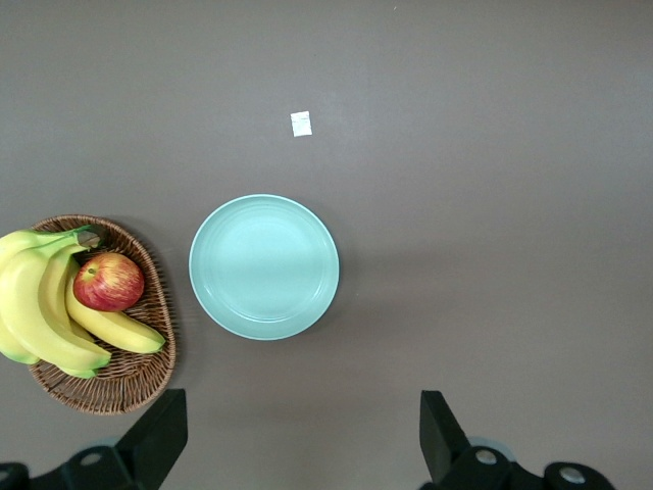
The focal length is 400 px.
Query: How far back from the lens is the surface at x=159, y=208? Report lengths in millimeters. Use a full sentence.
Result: The surface at x=159, y=208 is at a depth of 534mm.
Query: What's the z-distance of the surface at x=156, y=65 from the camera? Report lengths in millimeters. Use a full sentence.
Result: The camera is separated from the surface at x=156, y=65 by 503mm.
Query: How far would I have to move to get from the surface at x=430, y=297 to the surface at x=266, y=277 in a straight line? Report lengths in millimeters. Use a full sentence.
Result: The distance of the surface at x=430, y=297 from the surface at x=266, y=277 is about 231mm.
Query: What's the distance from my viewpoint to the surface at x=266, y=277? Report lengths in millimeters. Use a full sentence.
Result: Along the camera's viewing axis, the surface at x=266, y=277 is 548mm out.
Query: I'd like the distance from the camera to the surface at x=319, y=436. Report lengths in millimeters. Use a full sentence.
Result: The surface at x=319, y=436 has a depth from the camera of 594mm.
